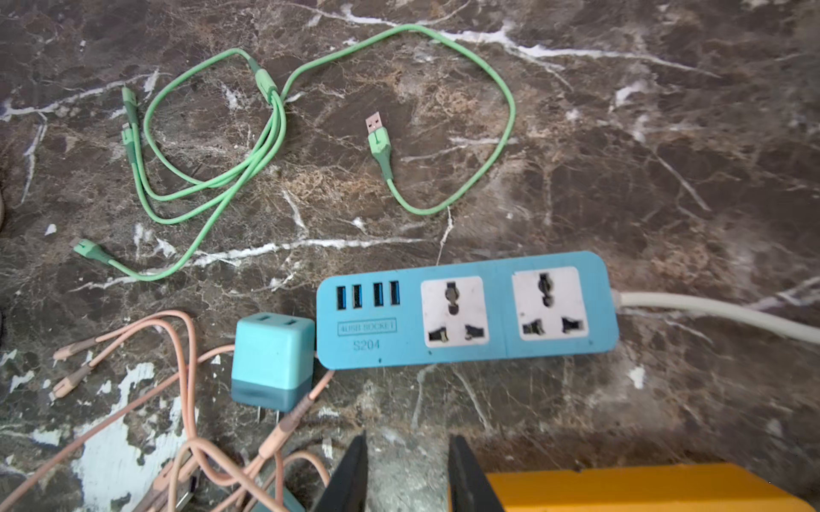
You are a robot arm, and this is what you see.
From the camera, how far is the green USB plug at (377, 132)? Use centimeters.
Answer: 20.6 cm
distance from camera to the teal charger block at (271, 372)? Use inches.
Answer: 6.4 in
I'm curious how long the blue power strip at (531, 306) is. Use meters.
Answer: 0.159 m
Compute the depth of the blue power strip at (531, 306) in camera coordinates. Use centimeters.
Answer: 15.1 cm
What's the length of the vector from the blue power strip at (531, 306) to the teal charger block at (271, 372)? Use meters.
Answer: 0.147 m
